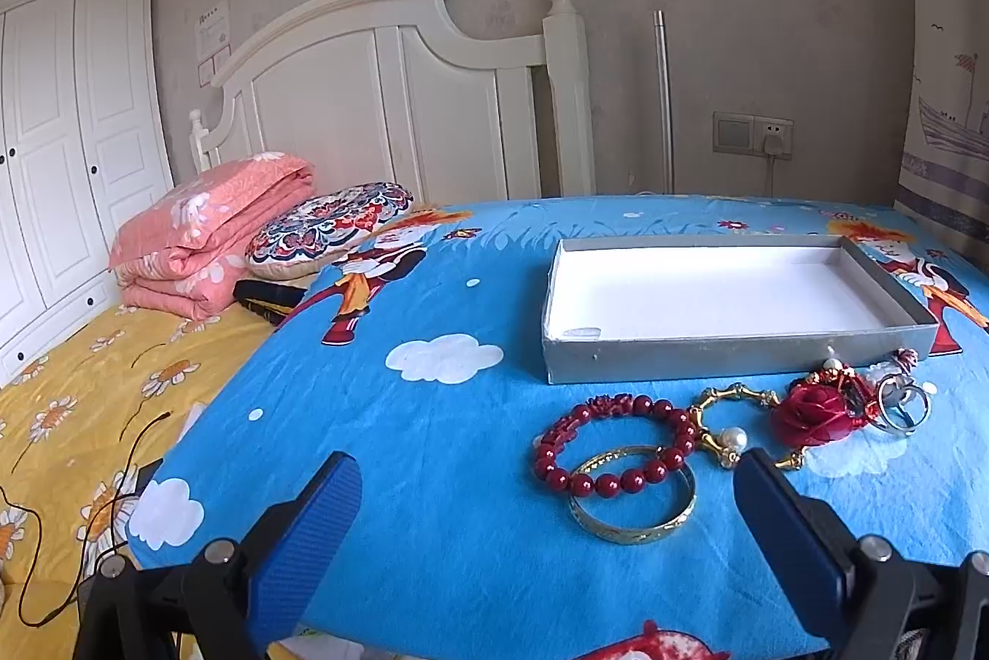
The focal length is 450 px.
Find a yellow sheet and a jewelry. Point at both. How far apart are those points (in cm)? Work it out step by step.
Yellow sheet: pixel (179, 364), depth ≈ 65.8 cm
Jewelry: pixel (600, 407), depth ≈ 25.0 cm
Offset across the image ≈ 75.0 cm
Depth offset = 65.8 − 25.0 = 40.8 cm
Distance = √(offset across the image² + depth offset²) = √(75.0² + 40.8²) = 85.4 cm
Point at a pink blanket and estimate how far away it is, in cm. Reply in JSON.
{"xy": [175, 258], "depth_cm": 78.3}
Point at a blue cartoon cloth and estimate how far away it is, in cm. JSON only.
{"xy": [410, 358], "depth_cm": 32.3}
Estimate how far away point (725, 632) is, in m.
0.14
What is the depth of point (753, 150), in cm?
83.0
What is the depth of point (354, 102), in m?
1.00
